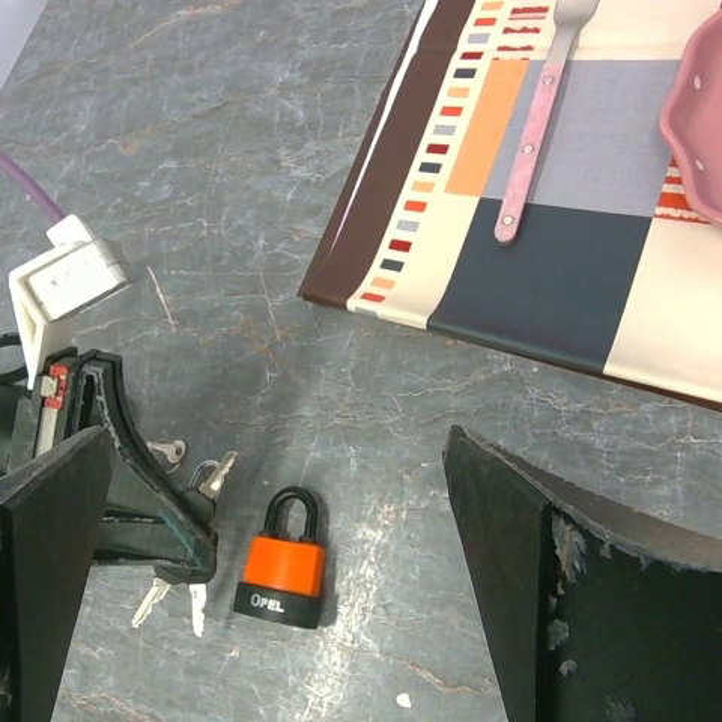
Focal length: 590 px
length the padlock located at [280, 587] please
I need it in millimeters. ~70 mm
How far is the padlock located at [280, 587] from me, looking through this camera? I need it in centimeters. ~30.8 cm
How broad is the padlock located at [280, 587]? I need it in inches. ~1.6 in
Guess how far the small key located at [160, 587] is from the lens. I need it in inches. ~13.5 in
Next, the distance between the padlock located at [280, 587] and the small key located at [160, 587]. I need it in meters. ~0.080 m
